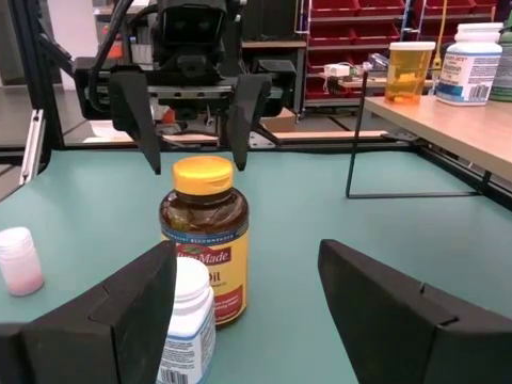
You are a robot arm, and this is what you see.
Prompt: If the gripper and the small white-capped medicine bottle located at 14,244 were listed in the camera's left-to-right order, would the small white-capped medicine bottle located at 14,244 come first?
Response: yes

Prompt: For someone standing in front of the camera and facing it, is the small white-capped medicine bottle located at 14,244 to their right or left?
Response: right

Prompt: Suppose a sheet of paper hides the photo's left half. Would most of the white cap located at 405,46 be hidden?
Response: no

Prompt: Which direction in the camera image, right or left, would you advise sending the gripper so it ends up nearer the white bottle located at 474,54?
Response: right

